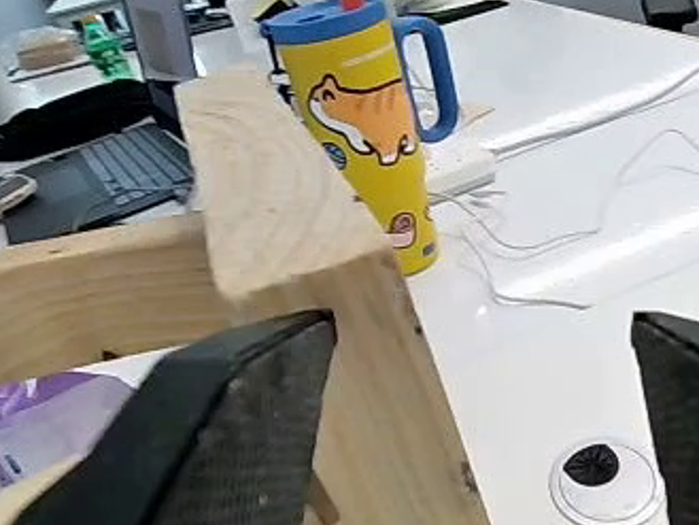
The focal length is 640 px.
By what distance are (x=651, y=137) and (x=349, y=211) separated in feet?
2.037

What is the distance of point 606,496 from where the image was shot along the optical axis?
0.996 ft

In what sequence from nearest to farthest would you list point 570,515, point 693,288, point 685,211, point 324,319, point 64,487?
point 64,487 < point 324,319 < point 570,515 < point 693,288 < point 685,211

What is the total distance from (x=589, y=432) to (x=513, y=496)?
0.192 ft

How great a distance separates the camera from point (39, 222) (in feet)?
2.932

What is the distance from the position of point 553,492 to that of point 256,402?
11.34 inches

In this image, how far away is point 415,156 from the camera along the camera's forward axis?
0.512 metres

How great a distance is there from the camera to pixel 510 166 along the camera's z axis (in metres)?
0.670

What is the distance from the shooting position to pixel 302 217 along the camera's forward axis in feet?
0.384

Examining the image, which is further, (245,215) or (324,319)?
(245,215)

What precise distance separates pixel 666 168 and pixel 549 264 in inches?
7.14

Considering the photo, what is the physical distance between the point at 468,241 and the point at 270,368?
0.502m

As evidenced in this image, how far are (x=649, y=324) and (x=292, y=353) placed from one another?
50 millimetres

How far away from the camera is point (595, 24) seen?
1.046 m

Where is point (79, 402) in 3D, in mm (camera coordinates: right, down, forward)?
(-166, 89, 445)

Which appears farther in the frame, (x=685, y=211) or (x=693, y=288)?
(x=685, y=211)

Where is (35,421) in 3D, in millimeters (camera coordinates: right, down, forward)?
(-190, 100, 443)

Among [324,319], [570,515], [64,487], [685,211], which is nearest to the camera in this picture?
[64,487]

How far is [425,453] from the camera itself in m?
0.115

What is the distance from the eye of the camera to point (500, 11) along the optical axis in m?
1.304

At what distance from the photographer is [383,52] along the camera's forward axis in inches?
18.52

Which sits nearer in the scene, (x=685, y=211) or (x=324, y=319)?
(x=324, y=319)

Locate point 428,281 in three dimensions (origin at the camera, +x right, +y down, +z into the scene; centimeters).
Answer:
(6.5, 1.6, 53.3)
